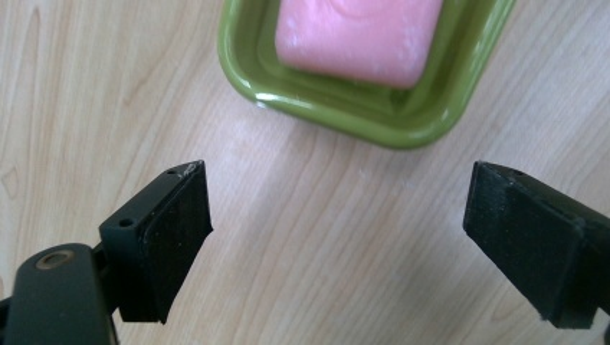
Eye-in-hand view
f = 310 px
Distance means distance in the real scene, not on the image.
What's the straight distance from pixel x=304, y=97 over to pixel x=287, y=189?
Just about 6.0 cm.
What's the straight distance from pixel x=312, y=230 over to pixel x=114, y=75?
Just about 13.1 cm.
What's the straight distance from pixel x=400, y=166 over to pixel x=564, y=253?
Just about 8.8 cm.
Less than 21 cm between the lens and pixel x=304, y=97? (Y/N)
Y
